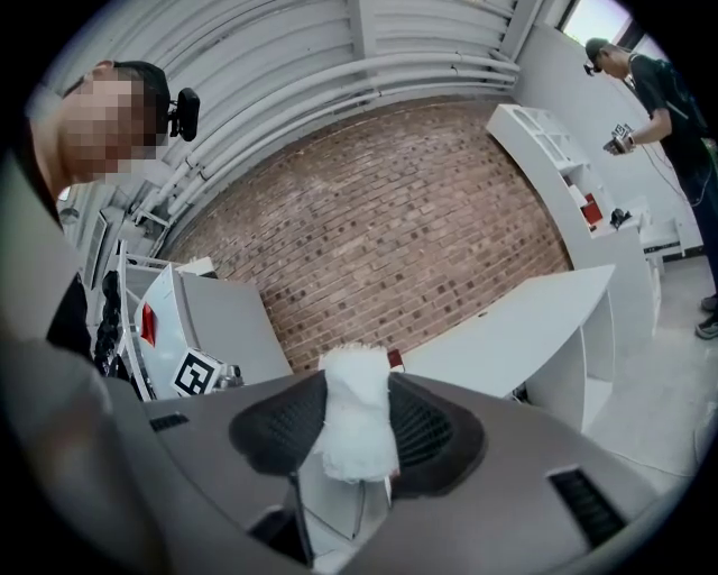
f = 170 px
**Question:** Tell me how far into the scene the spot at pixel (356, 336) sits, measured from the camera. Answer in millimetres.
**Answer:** Approx. 948 millimetres.

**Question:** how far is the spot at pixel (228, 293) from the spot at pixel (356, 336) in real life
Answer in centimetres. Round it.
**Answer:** Approx. 71 centimetres.

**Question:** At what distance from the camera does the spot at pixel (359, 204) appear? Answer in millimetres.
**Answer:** Approx. 998 millimetres.

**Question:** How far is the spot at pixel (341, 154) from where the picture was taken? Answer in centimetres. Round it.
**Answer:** Approx. 104 centimetres.

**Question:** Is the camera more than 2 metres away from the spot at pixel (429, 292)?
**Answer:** No.

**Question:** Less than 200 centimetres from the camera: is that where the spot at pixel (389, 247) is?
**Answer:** Yes.

